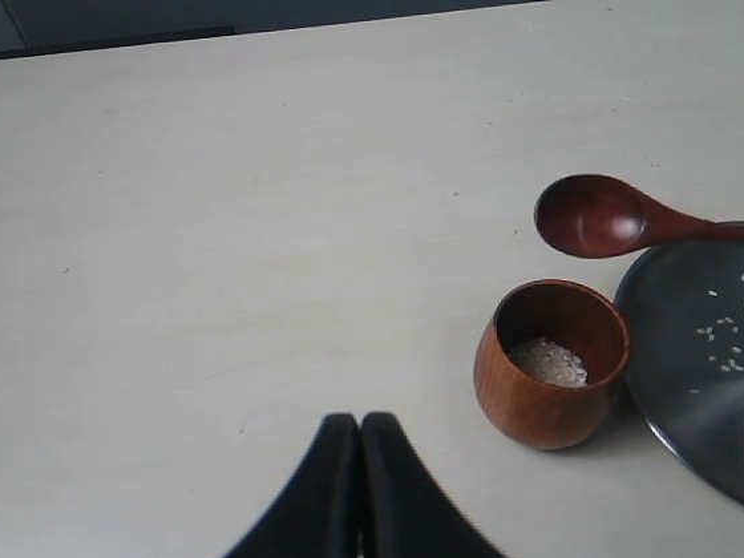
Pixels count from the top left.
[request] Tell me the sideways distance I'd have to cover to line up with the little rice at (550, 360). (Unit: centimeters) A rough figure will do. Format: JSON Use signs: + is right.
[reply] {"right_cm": 12}
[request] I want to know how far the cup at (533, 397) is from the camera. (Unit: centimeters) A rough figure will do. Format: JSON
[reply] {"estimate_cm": 32}
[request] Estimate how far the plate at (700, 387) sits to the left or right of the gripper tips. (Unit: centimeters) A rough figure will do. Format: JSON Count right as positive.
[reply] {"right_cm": 21}
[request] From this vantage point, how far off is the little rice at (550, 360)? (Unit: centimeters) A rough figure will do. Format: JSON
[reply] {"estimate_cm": 39}
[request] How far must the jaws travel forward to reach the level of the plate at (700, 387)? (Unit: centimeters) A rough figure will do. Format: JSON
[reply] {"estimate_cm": 25}
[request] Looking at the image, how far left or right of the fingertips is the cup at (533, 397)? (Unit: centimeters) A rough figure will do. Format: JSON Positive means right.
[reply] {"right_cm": 9}
